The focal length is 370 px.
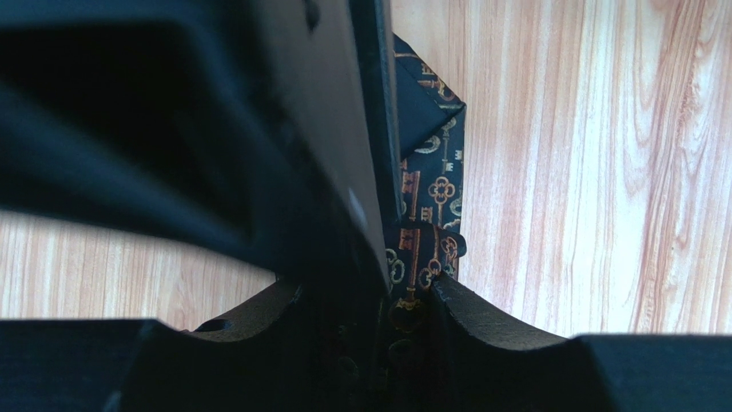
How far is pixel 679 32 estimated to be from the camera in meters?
0.150

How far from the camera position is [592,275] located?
155 millimetres

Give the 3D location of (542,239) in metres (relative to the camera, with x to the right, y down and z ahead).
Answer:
(0.072, 0.012, 0.155)

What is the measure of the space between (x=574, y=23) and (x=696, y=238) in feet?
0.336

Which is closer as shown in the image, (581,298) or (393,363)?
(393,363)

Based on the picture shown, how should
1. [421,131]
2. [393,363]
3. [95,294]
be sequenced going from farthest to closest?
1. [95,294]
2. [421,131]
3. [393,363]

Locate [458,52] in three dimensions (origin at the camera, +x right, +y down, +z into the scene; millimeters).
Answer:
(36, -65, 154)

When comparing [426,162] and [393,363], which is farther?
[426,162]

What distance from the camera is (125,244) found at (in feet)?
0.534

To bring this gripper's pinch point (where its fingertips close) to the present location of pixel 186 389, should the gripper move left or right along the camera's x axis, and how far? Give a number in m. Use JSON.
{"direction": "left", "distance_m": 0.020}

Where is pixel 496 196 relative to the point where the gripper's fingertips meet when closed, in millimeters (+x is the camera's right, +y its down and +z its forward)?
(53, -24, 6)

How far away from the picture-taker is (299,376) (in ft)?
0.291

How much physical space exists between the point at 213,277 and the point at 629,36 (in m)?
0.202

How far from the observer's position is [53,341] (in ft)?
0.108

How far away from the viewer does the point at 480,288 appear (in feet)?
0.515

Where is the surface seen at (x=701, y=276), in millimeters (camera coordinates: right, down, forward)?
(137, 28, 153)

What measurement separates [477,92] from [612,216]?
7.6cm

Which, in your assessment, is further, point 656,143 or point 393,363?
point 656,143

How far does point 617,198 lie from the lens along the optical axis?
0.153 metres

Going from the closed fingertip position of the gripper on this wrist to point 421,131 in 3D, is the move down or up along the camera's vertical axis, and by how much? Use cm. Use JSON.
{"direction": "up", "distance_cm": 4.9}

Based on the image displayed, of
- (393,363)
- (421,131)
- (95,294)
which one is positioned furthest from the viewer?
(95,294)

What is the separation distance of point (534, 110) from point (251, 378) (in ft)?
0.480

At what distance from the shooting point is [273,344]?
65 mm

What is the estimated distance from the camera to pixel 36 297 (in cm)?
16.6

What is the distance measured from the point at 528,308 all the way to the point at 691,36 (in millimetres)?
129

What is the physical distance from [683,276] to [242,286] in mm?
187

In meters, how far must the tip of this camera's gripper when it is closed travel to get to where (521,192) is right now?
0.069
